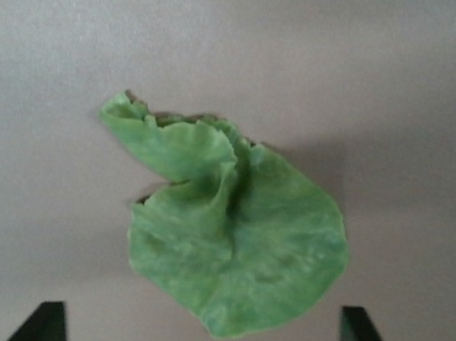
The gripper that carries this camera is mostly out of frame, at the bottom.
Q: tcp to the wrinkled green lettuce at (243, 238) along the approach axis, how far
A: ~8.0 cm
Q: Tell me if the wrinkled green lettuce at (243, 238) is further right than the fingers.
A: Yes
